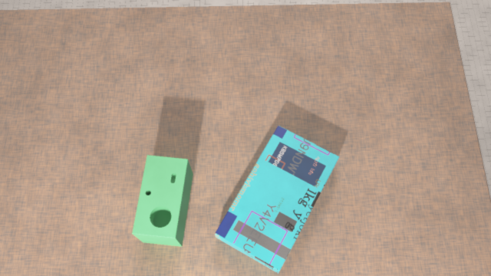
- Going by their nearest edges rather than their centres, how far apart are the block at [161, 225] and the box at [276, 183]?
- 1.5 inches
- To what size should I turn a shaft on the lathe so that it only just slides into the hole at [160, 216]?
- 0.9 inches
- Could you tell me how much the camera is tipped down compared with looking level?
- 69 deg
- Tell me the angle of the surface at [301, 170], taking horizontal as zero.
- 0 deg
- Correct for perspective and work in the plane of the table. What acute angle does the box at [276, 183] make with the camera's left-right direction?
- 60 deg
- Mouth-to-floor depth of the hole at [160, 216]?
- 0.8 inches
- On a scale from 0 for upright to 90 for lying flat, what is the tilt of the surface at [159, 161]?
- 90 deg
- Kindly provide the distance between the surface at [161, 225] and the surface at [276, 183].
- 5.6 inches
